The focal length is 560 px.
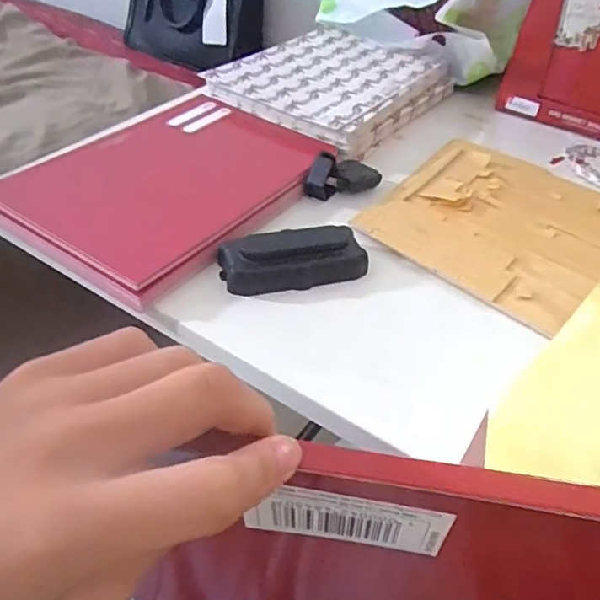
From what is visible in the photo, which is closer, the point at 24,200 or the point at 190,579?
the point at 190,579

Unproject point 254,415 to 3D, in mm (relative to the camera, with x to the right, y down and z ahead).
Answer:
(-13, 34, 163)

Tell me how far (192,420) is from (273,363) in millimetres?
218

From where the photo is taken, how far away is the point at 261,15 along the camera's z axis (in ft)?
3.372

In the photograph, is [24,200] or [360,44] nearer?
[24,200]

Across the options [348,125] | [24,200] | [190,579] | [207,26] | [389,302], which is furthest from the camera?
[207,26]

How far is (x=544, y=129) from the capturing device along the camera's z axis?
666 millimetres

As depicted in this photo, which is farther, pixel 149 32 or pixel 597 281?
pixel 149 32

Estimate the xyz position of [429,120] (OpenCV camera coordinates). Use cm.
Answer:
(14.8, -20.5, 63.7)

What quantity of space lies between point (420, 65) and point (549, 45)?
0.465ft

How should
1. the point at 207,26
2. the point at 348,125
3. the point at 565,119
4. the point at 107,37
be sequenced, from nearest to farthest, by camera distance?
1. the point at 348,125
2. the point at 565,119
3. the point at 207,26
4. the point at 107,37

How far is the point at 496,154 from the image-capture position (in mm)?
580

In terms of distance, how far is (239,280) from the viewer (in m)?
0.404

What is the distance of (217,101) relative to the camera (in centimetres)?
58.8

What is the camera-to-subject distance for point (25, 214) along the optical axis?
454 millimetres

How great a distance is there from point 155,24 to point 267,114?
0.649m

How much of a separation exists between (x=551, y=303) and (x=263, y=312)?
214 mm

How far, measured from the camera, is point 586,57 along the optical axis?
61.0 centimetres

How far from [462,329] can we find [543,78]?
399mm

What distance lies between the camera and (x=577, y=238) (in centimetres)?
47.6

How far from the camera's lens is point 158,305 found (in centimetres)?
38.4

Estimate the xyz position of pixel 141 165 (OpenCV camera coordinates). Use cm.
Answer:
(-14.7, -12.5, 52.0)

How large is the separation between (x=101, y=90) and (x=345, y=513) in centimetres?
86.7
